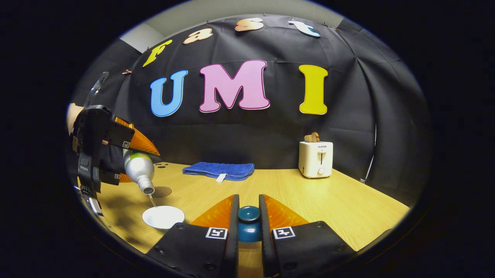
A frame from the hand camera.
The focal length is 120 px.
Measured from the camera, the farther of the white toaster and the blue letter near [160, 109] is the blue letter.
